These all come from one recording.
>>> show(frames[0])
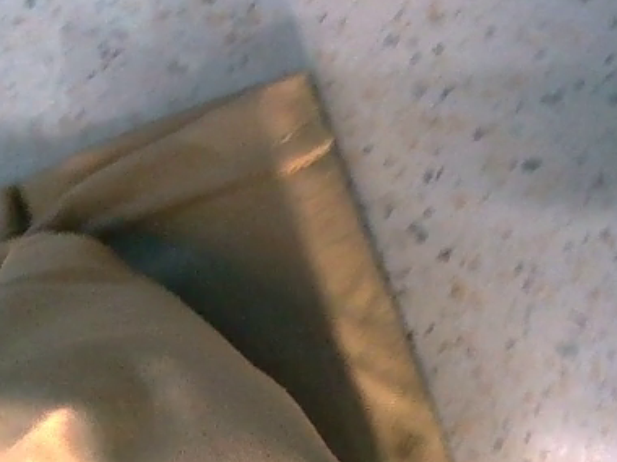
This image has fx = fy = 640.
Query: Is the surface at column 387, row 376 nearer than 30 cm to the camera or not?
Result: Yes
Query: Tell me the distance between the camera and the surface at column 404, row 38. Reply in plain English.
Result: 12.8 cm from the camera.
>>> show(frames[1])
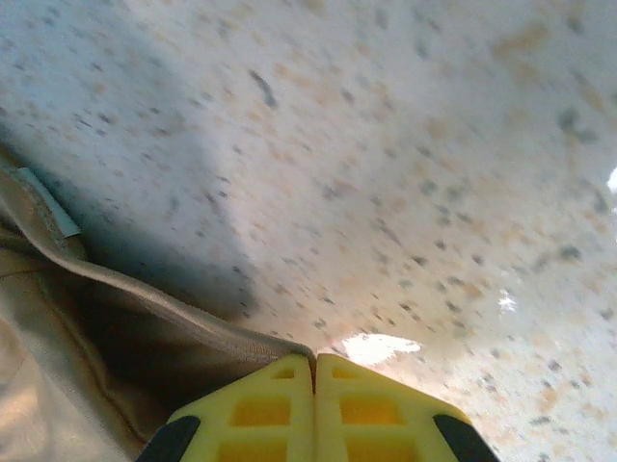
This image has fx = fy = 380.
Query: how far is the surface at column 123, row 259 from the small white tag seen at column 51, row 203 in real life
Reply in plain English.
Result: Looks like 2.7 cm.
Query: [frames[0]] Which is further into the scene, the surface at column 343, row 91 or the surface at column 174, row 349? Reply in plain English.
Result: That would be the surface at column 343, row 91.
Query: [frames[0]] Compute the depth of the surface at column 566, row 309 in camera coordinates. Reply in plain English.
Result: It's about 12.5 cm away.
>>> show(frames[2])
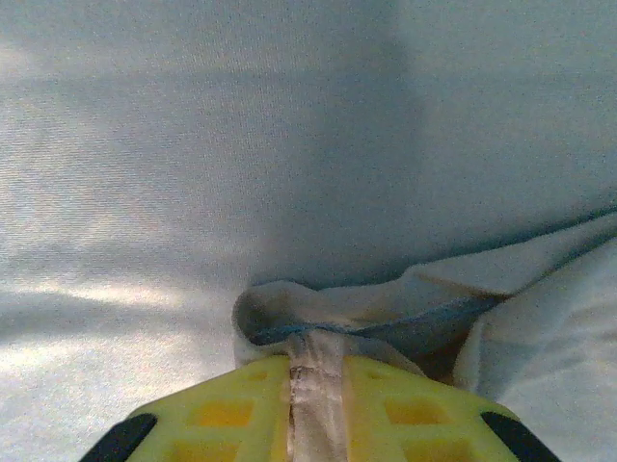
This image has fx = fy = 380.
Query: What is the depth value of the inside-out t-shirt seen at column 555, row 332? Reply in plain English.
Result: The camera is 9.0 cm from the inside-out t-shirt seen at column 555, row 332.
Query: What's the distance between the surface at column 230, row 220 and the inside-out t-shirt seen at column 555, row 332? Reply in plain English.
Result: Roughly 8.3 cm.
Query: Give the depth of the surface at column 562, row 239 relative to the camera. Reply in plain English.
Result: Depth: 8.4 cm.
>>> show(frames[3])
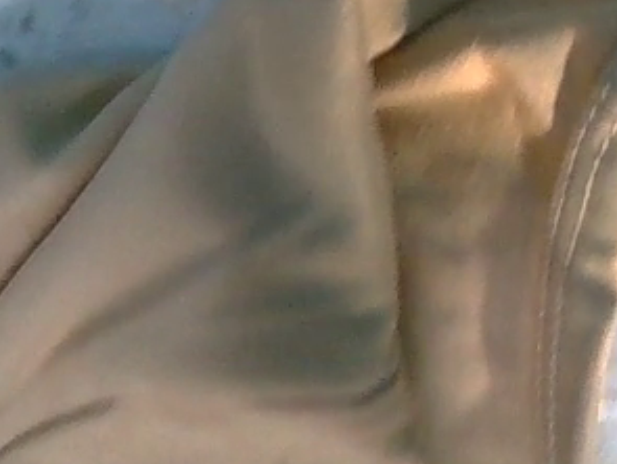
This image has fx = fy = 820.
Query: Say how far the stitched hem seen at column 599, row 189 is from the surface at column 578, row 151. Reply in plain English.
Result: 0.6 cm
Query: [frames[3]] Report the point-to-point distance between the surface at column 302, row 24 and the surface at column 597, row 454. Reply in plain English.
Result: Roughly 8.0 cm in a straight line.
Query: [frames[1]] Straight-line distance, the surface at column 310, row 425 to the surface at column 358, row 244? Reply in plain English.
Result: Straight line: 3.9 cm.
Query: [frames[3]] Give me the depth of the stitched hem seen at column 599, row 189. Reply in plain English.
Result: It's 11.4 cm away.
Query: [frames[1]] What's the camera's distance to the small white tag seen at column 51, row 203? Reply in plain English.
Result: The camera is 11.6 cm from the small white tag seen at column 51, row 203.
